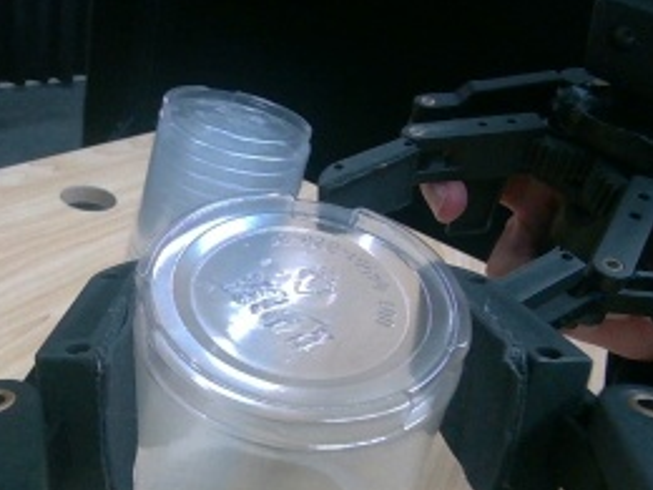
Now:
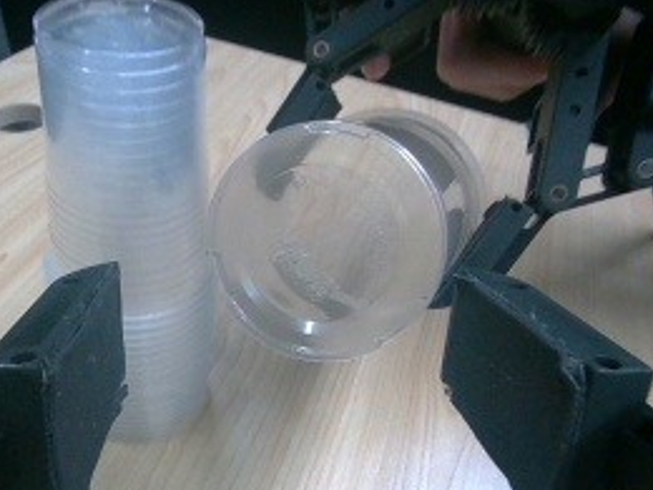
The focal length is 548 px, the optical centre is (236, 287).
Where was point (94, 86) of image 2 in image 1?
[205, 159]
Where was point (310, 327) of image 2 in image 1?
moved
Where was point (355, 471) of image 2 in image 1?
out of view
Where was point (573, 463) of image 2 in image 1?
on the gripper
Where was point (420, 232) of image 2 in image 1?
moved
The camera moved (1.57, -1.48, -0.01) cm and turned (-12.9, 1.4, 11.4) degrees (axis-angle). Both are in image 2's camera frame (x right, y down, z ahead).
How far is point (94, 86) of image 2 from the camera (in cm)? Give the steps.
In image 1: (205, 159)
Lens distortion: small
With the camera's turn undone = (205, 159) rotated by (12.9, -1.4, -11.4) degrees = (149, 31)
Disparity in x = 149 - 94 = 55 px
Pixels from centre = 149 - 236 = -87 px
Depth = (focal length * move right - pixels from centre * move ahead) / disparity = (548 * 1.57 - (-87) * (-0.01)) / 55 = (860.36 - 0.87) / 55 = 859.49 / 55 = 15.6 cm
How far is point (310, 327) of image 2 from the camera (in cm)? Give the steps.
In image 1: it moved, so can't triangulate
Depth by eye ~ 11.5 cm
